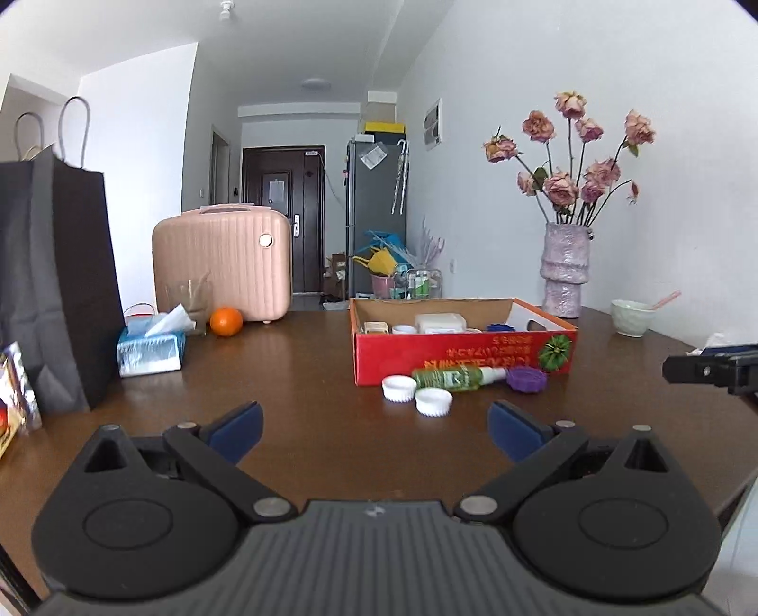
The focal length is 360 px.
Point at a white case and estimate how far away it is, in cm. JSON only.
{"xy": [439, 323], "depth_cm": 60.2}
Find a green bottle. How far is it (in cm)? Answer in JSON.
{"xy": [457, 377], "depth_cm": 41.0}
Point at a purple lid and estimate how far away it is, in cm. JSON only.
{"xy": [526, 379], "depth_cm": 40.8}
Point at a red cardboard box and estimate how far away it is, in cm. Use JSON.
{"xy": [462, 353], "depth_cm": 43.5}
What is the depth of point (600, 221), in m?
0.875
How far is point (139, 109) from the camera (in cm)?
209.7
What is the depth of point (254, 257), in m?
0.658
